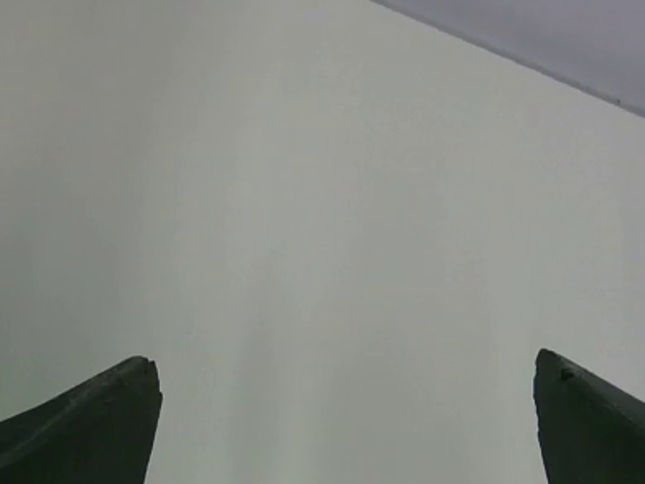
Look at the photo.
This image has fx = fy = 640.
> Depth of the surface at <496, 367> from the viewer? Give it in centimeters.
About 47.3 cm
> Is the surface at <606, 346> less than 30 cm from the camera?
No
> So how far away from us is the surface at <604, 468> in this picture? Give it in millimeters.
About 102 mm
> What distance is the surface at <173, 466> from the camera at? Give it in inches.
About 14.3 in
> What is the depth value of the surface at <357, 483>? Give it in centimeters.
About 39.9 cm
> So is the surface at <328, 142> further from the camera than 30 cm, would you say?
Yes
